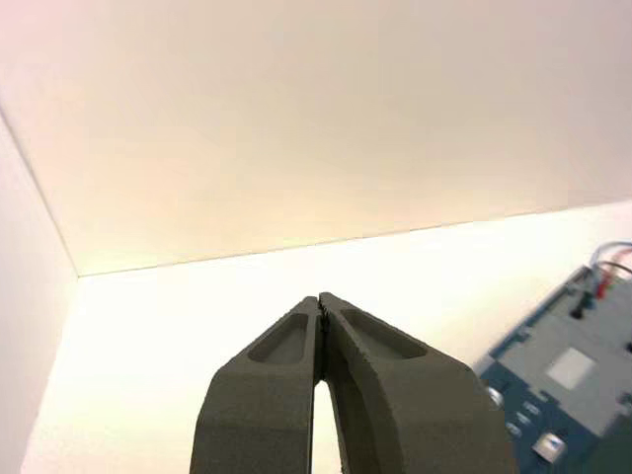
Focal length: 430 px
point 50,84 depth value (centimeters): 47.4
camera depth of point 249,73 (centimeters): 50.8
point 549,67 observed depth (centimeters): 57.8
measured distance point 249,73 to point 242,234 (centimeters): 24.0
camera range gap point 242,234 over point 153,397 (centimeters): 15.8
closest between point 512,82 and point 16,79: point 16,79
